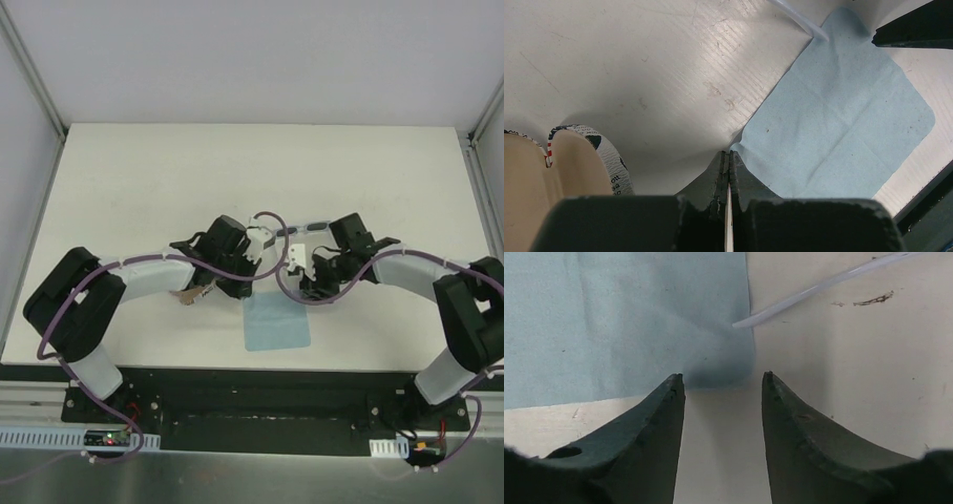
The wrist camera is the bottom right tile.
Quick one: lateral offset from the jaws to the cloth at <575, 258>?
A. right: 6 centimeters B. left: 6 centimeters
B
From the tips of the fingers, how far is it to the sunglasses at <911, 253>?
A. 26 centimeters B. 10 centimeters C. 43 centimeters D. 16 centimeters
B
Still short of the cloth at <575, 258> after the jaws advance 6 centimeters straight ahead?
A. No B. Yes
A
